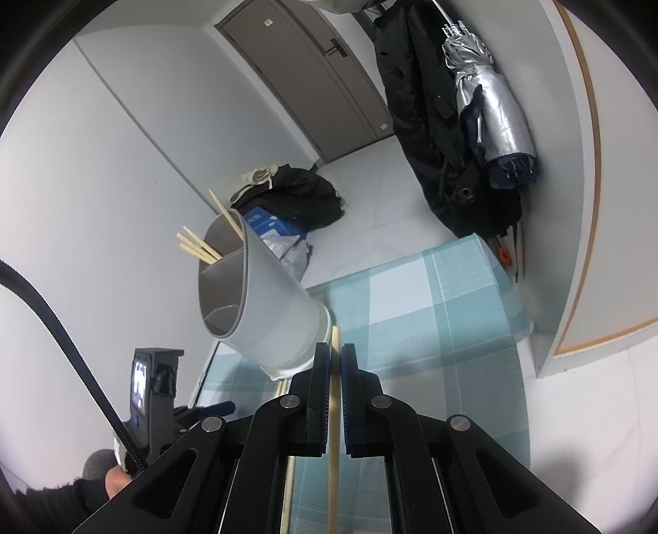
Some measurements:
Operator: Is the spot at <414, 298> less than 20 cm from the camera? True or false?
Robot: False
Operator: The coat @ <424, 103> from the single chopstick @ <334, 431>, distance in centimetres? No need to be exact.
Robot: 37
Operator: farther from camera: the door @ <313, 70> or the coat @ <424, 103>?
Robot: door
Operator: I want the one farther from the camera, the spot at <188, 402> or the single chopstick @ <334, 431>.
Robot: spot at <188, 402>
